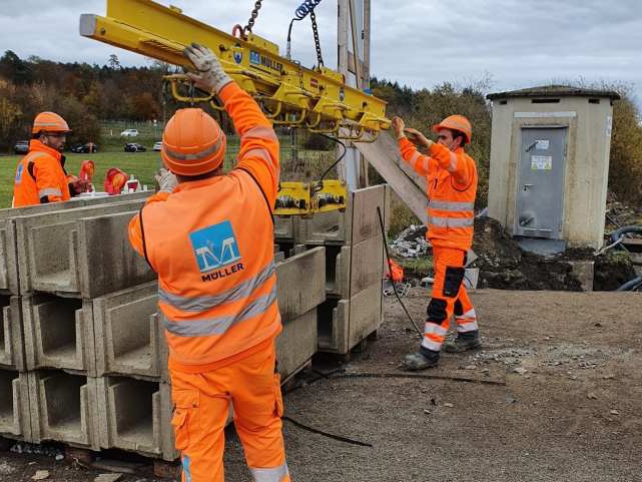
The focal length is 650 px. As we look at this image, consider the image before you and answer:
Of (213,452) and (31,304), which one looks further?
(31,304)

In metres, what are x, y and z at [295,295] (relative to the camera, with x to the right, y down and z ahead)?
(-0.19, 0.42, 4.98)

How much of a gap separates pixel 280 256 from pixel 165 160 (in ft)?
7.68

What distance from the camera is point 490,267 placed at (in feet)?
33.8

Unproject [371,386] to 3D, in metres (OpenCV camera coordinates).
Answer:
(0.42, 1.23, 5.48)

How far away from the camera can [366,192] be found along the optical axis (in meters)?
6.02

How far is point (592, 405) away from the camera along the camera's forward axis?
5.06 m

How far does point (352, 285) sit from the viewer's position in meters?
5.85

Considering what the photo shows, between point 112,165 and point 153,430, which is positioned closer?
point 153,430

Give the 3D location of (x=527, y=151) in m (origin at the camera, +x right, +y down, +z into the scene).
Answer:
(3.45, -1.49, 10.88)

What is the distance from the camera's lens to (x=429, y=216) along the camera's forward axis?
19.9ft

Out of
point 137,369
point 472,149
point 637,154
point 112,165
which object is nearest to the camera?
point 137,369

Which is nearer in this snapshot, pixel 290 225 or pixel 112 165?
pixel 290 225

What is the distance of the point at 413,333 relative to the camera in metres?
7.16

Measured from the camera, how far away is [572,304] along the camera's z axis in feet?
27.1

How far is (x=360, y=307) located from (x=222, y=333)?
337 centimetres

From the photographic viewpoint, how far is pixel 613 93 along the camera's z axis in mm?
10674

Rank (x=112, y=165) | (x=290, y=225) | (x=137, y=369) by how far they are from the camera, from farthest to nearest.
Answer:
(x=112, y=165) → (x=290, y=225) → (x=137, y=369)

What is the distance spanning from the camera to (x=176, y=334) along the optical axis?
291 centimetres

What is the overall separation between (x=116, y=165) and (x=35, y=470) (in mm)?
34952

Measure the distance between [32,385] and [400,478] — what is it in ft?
7.62

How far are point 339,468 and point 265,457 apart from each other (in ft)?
3.71

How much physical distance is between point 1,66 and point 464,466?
77066mm
